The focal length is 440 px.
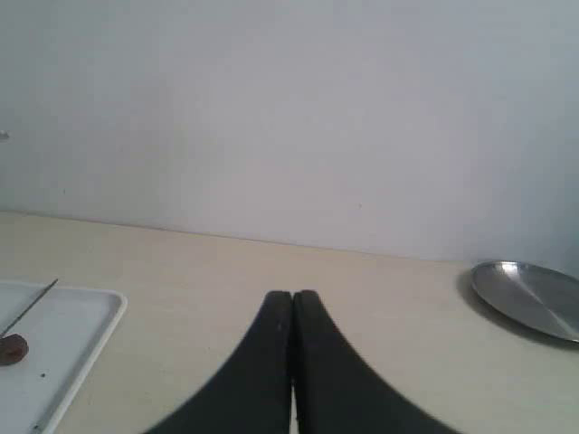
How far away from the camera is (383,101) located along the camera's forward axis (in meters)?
0.597

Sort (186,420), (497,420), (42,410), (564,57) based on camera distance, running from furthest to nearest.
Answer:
1. (564,57)
2. (497,420)
3. (42,410)
4. (186,420)

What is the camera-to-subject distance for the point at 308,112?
0.610 m

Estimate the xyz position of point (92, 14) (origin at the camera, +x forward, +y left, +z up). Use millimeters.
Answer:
(577, 250, 237)

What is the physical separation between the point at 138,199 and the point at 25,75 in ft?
0.739

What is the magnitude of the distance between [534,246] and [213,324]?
495 millimetres

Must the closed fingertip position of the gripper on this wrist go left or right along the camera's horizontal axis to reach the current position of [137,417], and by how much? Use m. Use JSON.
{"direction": "left", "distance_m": 0.123}

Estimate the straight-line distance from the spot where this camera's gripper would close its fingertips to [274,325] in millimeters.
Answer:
28

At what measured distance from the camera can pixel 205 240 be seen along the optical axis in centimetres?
66.7

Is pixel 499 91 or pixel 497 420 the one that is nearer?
pixel 497 420

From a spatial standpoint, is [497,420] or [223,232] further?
[223,232]

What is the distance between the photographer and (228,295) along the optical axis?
54.0 centimetres

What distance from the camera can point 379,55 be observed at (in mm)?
574

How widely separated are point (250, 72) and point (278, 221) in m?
0.226

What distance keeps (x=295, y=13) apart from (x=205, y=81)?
147 mm

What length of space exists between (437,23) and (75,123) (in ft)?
1.660

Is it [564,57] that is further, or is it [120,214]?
[120,214]

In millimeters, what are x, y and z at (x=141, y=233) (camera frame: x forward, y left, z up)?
(664, 217, -51)

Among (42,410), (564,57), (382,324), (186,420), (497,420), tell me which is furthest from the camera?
(564,57)

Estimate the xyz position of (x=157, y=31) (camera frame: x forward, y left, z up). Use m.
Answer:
(0.580, 0.168, 0.217)

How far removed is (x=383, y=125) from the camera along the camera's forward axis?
2.002ft

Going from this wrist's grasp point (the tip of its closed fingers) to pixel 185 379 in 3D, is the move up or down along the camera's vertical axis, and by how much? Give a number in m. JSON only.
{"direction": "down", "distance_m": 0.129}

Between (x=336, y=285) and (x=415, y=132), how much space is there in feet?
0.768

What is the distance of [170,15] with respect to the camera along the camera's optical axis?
0.571m

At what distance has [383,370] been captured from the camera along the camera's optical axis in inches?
17.66

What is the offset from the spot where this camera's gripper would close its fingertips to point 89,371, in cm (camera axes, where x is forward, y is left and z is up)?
(28.1, 17.9, -11.9)

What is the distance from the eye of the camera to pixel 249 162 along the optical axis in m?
0.648
